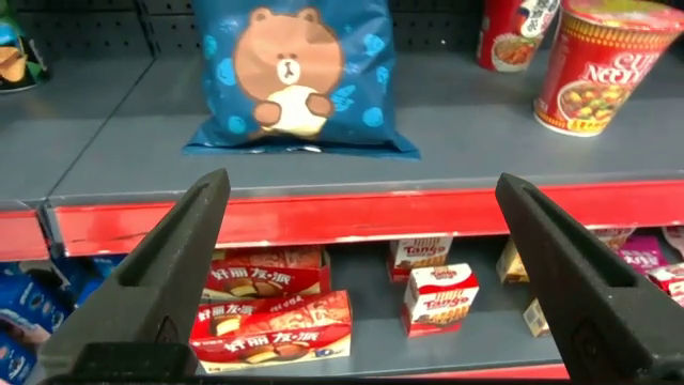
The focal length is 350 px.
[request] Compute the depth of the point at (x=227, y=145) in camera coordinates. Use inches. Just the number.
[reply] 12.5
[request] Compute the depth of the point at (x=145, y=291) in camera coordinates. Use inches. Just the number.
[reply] 2.9
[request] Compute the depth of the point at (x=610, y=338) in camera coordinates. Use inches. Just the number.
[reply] 2.8
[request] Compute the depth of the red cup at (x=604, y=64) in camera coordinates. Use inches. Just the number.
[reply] 11.5
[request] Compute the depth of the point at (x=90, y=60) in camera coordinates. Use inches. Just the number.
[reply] 18.6
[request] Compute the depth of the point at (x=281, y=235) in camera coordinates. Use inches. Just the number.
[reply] 11.4
